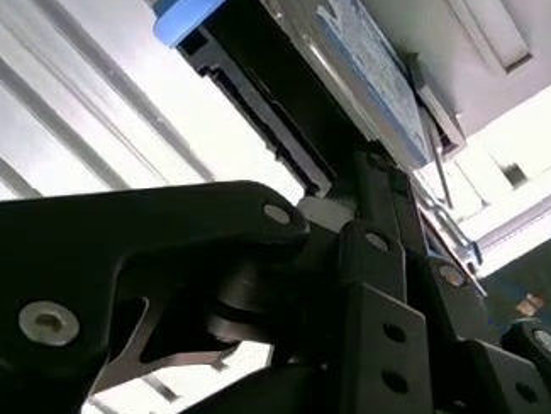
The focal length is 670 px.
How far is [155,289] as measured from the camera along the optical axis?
100 mm

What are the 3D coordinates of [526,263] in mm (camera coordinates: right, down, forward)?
(495, 112, 1286)

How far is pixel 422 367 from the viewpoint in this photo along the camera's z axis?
8.7 centimetres

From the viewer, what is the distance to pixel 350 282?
0.328ft

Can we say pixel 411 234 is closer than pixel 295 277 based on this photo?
No

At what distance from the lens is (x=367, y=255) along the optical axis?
0.370 feet

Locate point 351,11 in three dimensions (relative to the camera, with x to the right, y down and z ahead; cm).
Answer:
(2.8, -7.0, 24.4)

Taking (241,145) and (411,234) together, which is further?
(241,145)

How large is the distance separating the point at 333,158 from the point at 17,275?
9.3 centimetres

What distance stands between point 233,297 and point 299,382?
0.087ft

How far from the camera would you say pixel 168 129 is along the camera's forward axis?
32.8 cm

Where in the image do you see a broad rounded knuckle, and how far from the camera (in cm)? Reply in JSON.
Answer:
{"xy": [70, 275], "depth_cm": 8.4}

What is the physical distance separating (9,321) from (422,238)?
0.085 m

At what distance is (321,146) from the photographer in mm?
158

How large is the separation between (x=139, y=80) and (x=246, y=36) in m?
0.180

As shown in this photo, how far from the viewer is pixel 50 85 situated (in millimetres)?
321

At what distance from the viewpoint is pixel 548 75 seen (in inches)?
11.45

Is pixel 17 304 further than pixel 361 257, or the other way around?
pixel 361 257
